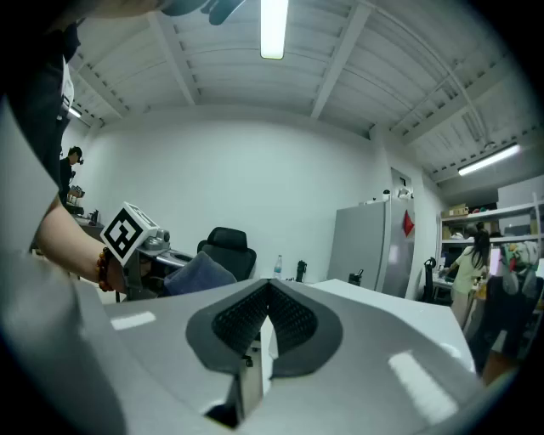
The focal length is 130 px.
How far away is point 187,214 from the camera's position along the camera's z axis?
1173mm

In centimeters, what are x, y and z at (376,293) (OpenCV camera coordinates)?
(37.1, 27.2, 33.8)

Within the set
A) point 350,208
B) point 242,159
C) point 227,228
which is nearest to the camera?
point 350,208

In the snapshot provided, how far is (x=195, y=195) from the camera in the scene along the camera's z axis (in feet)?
3.937

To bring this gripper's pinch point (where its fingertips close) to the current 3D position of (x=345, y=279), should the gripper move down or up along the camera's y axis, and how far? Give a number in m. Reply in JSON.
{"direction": "down", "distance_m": 0.445}

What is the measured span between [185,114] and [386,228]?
252.5cm

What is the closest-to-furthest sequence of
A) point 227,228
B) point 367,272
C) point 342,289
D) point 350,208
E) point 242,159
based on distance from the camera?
1. point 342,289
2. point 367,272
3. point 350,208
4. point 227,228
5. point 242,159

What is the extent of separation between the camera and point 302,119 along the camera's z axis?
1.411m

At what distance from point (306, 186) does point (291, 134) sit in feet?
2.209

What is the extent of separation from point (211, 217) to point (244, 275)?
637 millimetres

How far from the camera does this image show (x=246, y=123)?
1.342 m

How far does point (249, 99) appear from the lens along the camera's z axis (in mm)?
1361

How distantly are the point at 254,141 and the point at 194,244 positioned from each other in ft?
4.168

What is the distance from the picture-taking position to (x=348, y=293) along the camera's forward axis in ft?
1.173

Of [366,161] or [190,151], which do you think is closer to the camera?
[190,151]

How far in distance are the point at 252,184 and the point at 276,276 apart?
92.3cm

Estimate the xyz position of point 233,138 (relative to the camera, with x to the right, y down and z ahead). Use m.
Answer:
(-0.432, -0.901, 1.306)

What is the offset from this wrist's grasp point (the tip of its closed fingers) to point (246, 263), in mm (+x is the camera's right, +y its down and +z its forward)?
(-205, 360, 970)

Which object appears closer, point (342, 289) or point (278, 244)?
point (342, 289)

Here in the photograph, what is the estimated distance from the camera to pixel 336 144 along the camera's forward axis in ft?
4.601

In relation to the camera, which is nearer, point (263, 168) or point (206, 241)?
point (206, 241)

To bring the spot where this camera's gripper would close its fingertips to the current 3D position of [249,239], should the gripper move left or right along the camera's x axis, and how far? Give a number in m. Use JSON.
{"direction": "left", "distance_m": 0.198}

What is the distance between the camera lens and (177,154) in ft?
4.060

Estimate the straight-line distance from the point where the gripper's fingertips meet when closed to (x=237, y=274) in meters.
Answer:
1.065

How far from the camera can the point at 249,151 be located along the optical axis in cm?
130.0

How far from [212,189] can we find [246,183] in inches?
13.88

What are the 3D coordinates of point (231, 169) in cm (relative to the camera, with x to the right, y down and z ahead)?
(-41.1, -49.2, 126.2)
